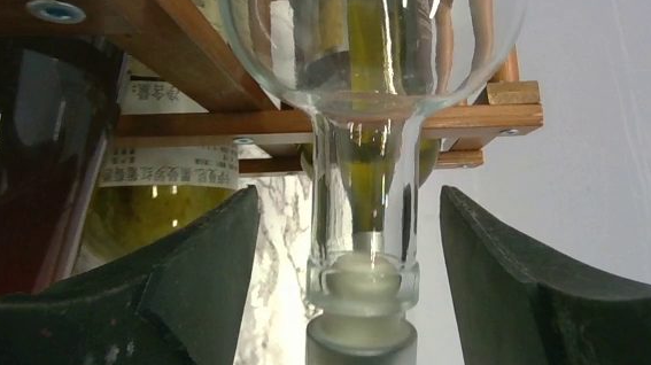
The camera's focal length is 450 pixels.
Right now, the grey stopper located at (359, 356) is 1.9 inches from the gripper tips.
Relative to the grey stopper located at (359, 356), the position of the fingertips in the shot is higher.
